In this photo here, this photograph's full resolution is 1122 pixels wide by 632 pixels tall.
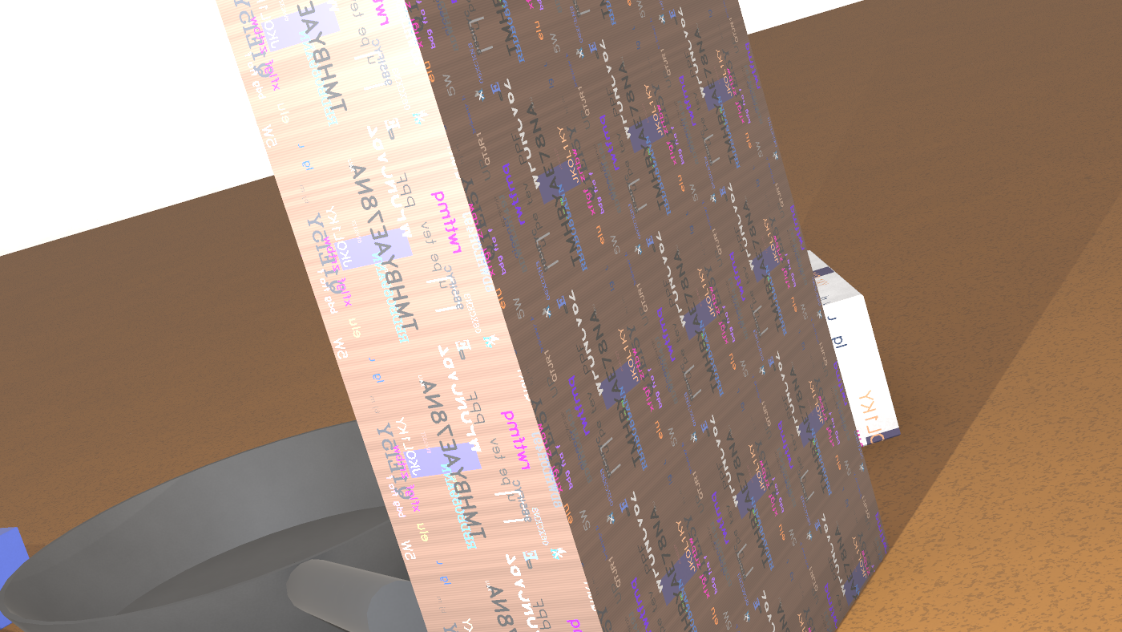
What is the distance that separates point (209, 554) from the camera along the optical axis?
0.897 meters

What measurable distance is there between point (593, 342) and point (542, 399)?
1.36 inches

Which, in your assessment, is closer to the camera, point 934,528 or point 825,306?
point 934,528

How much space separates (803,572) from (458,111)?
0.222m

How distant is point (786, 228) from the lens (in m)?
0.609

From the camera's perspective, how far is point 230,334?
1.642 metres

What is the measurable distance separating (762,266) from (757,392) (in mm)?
46

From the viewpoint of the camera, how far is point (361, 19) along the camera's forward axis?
432 mm

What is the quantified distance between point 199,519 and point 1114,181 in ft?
2.085

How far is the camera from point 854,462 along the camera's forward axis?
0.629 metres

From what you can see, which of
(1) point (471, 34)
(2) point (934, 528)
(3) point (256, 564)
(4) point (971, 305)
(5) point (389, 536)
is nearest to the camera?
(1) point (471, 34)

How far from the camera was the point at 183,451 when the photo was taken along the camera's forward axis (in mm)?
1192

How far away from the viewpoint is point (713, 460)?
531mm

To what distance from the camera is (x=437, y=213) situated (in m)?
0.440

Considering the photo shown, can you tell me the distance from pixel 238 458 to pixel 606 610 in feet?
1.626

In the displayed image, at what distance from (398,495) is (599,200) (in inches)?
4.00

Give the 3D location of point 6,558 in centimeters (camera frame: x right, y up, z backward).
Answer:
(-29.2, -12.8, -90.6)

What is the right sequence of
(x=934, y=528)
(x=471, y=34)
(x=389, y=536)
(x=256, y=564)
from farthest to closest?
1. (x=256, y=564)
2. (x=389, y=536)
3. (x=934, y=528)
4. (x=471, y=34)

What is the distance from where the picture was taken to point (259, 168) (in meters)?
3.534

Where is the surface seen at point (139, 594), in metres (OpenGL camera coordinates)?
(-0.213, -0.140, -0.867)

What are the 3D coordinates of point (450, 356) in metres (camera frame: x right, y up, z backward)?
(-0.029, -0.011, -0.452)

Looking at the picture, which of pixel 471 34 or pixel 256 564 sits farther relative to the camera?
pixel 256 564

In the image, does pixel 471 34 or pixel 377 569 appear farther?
pixel 377 569
